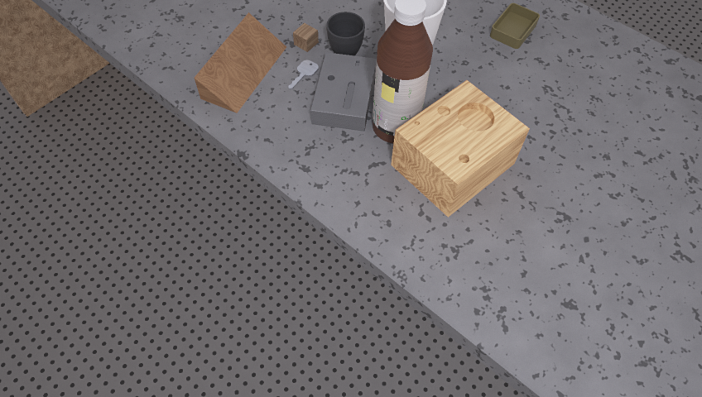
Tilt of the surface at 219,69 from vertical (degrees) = 54
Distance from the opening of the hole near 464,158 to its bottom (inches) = 0.4
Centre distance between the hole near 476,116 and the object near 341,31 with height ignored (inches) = 8.7
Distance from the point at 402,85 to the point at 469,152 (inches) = 3.9
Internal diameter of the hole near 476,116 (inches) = 1.6
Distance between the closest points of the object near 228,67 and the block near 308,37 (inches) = 0.4
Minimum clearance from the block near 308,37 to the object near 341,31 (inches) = 0.6
